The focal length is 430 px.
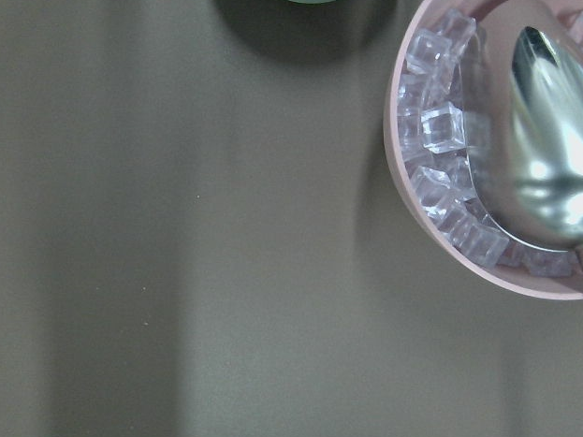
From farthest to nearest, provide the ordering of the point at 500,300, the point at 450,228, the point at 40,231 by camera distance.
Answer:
the point at 500,300 > the point at 40,231 > the point at 450,228

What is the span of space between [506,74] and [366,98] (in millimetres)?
98

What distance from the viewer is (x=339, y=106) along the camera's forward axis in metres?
0.319

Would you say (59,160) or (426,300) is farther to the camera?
(426,300)

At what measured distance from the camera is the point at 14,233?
30.2 cm

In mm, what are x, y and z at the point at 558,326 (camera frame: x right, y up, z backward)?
(208, -84, -336)

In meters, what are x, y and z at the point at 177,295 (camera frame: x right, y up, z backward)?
(-0.082, -0.055, -0.312)

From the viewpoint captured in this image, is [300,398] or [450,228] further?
[300,398]

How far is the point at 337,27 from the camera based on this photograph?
318mm

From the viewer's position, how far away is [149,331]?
31.1 cm

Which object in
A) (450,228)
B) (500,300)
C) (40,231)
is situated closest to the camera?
(450,228)

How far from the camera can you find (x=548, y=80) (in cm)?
24.0

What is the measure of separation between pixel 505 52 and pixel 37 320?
353 millimetres

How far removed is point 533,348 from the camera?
0.335m

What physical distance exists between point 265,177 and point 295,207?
1.22 inches

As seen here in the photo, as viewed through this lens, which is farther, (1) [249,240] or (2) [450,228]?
(1) [249,240]

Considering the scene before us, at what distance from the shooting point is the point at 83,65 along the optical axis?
30.4 centimetres

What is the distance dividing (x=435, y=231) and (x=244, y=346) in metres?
0.165

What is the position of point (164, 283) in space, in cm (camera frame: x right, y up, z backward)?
(-9.1, -4.6, -31.1)

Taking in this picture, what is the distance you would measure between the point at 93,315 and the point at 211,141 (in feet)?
0.491

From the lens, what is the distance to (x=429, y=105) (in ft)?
0.870

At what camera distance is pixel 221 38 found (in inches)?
12.25

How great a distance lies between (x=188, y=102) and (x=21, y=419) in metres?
0.254
